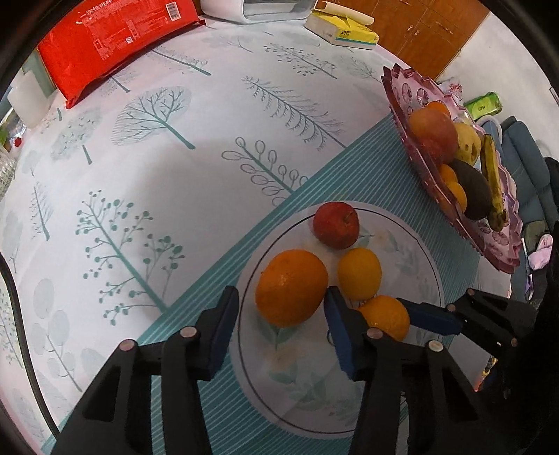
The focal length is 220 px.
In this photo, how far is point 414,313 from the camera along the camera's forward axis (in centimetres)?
12.1

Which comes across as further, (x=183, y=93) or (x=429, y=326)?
(x=183, y=93)

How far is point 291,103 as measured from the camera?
0.657 ft

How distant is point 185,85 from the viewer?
0.186 metres

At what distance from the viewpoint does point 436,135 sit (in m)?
0.159

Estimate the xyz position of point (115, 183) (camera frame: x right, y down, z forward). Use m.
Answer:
(-0.140, -0.047, 0.142)

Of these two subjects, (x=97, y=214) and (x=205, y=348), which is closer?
(x=205, y=348)

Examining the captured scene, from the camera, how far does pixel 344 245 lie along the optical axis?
0.144 m

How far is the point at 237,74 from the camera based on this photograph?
8.00 inches

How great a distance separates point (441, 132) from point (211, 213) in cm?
23.9

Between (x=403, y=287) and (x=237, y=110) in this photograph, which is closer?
(x=403, y=287)

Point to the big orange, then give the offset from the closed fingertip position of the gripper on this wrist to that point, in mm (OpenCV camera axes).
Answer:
[292,292], offset (7, -7, -25)

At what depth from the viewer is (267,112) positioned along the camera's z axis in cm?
19.0

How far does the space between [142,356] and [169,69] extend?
0.315m

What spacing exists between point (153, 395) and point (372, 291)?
0.175 meters

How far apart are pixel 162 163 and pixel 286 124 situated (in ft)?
0.392

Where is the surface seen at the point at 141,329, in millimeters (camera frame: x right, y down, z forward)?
(-95, 64, 118)

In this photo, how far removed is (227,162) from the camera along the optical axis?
16.5 cm
